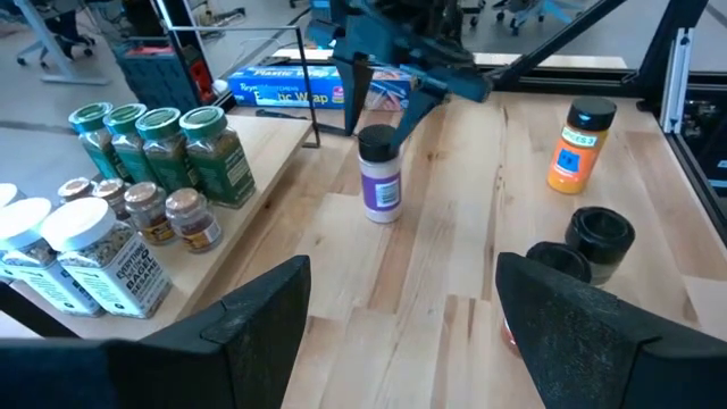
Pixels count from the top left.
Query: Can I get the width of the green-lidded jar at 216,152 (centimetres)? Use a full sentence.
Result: The breadth of the green-lidded jar at 216,152 is about 5.2 centimetres.
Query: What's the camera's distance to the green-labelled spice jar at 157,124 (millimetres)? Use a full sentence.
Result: The estimated depth of the green-labelled spice jar at 157,124 from the camera is 364 millimetres.
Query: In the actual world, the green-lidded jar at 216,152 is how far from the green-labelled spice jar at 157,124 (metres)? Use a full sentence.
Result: The estimated distance from the green-labelled spice jar at 157,124 to the green-lidded jar at 216,152 is 0.064 metres.
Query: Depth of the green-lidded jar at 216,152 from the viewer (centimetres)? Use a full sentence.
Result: The green-lidded jar at 216,152 sits 37.1 centimetres from the camera.
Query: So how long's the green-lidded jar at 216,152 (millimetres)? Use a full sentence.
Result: The true length of the green-lidded jar at 216,152, not its pixel size, is 112 millimetres.
